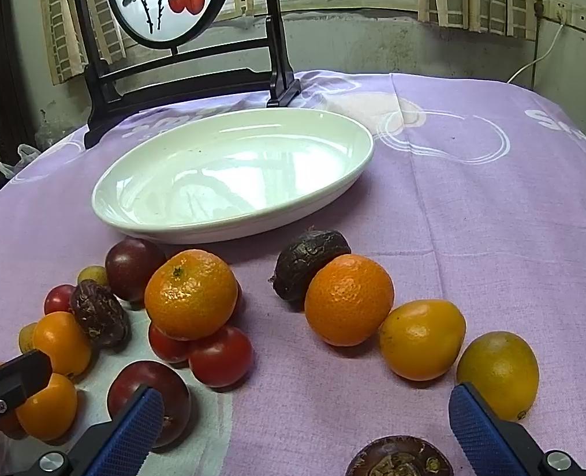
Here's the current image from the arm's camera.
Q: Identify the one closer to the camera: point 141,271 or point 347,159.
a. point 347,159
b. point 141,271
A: b
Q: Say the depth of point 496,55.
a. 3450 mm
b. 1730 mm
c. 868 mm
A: c
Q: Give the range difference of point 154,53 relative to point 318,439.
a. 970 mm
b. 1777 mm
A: a
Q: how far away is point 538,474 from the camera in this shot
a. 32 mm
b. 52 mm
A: b
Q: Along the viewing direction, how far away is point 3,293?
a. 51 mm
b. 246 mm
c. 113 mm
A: b
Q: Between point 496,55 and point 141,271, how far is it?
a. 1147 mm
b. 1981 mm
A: a
